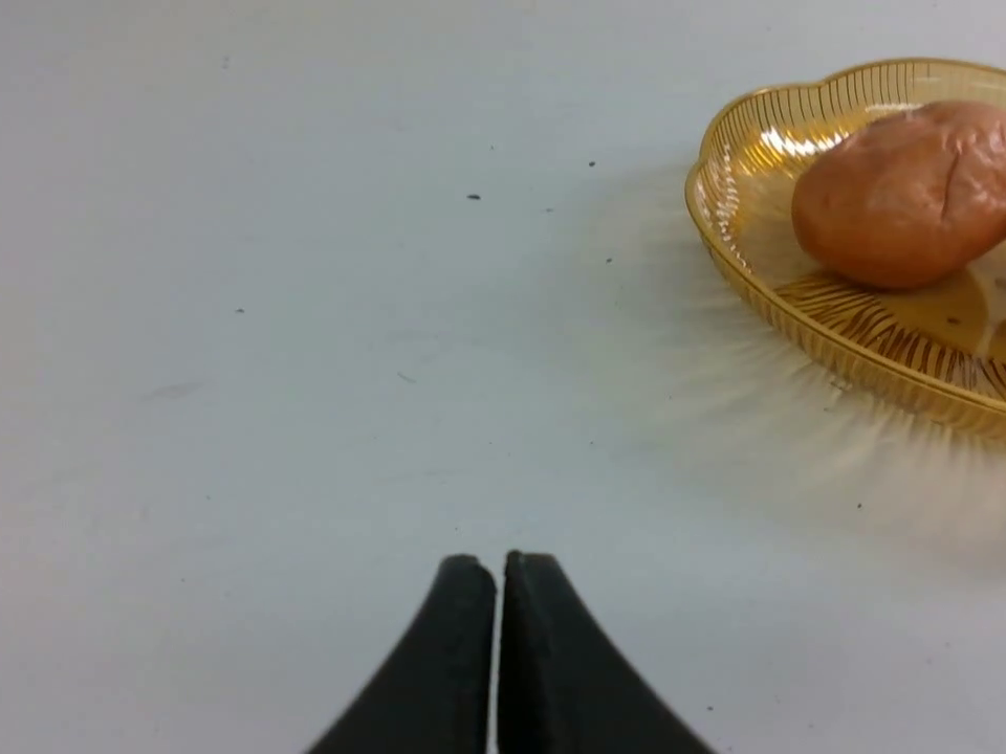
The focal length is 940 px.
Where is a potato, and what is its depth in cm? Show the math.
Position in the image: (925, 186)
Edges: (877, 120), (961, 267)
Span in pixels = sqrt((961 - 877)**2 + (267 - 120)**2) = 169 px
Actual span ~ 6.2 cm
Distance = focal length * actual span / span in pixels = 940 * 6.2 / 169 = 34.5 cm
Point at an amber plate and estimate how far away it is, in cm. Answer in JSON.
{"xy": [967, 349], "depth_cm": 34.3}
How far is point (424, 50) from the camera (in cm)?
56.1
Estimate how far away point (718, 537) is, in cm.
28.8
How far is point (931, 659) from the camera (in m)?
0.256
